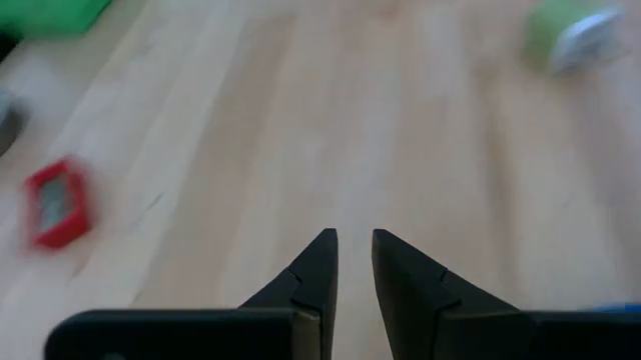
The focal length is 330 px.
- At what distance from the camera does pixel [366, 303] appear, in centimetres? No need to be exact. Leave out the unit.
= 15
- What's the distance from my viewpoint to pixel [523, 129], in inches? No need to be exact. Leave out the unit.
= 7
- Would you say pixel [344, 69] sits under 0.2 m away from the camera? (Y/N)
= N
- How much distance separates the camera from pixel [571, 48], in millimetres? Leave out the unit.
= 180
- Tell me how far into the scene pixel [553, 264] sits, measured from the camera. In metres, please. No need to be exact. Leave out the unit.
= 0.14
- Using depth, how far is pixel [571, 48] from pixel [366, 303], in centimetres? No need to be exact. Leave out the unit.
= 18
